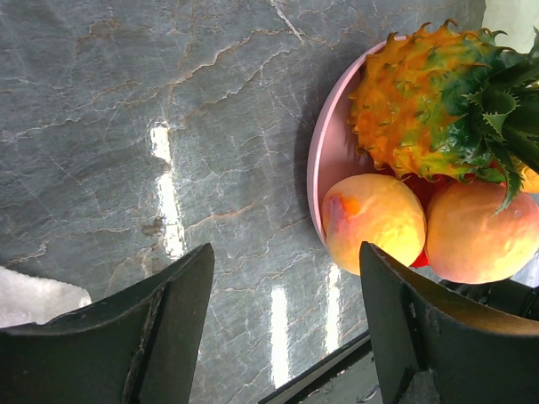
Q1. What is the fingertip distance to the pineapple at <451, 104>?
(1) 124 mm
(2) 272 mm
A1. 1

Q2. What is the fingertip distance to the pink plate at <334, 160>?
(1) 101 mm
(2) 48 mm
(3) 147 mm
(4) 70 mm
A2. 3

Q3. What is the fingertip distance to the yellow fruit at <370, 207>?
(1) 192 mm
(2) 45 mm
(3) 93 mm
(4) 394 mm
A3. 3

